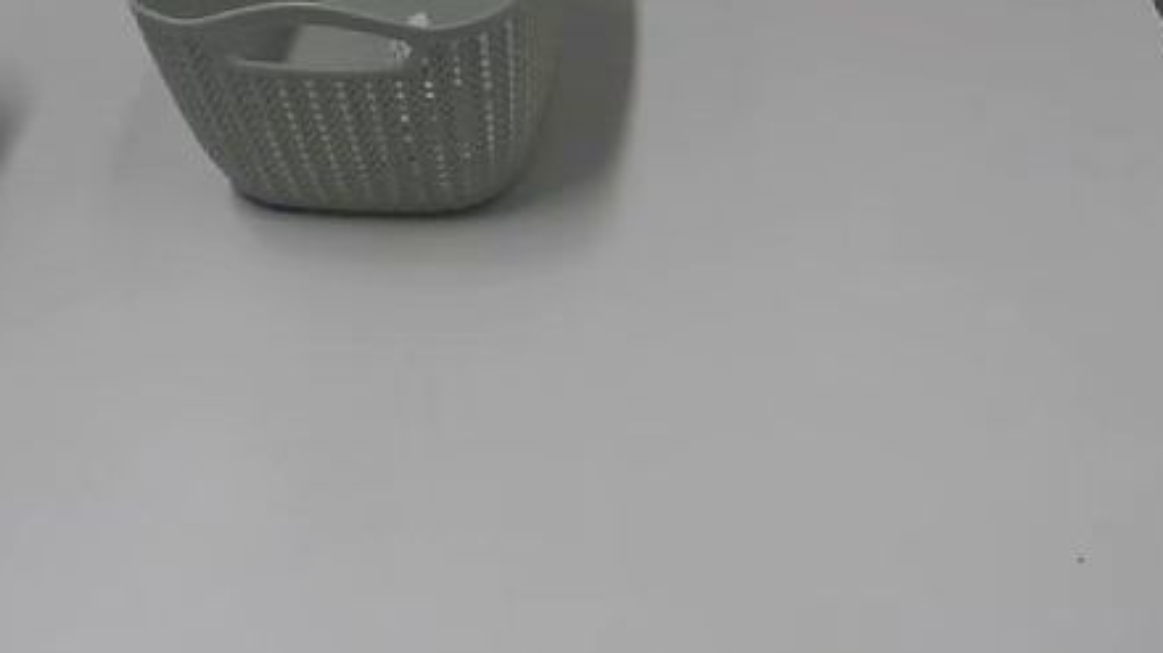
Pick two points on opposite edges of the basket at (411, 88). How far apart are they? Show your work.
Actual size ~ 14.0 cm
Edge pixels: (162, 72), (553, 72)
Size in pixels = 553 - 162 = 391 px
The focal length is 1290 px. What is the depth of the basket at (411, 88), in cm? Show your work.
Distance from the camera = focal length * actual size / size in pixels = 1290 * 14.0 / 391 = 46.2 cm
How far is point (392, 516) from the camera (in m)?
0.425
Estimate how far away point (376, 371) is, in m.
0.465
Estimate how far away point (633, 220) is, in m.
0.515
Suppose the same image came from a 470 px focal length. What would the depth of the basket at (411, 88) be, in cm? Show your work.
Distance from the camera = focal length * actual size / size in pixels = 470 * 14.0 / 391 = 16.8 cm
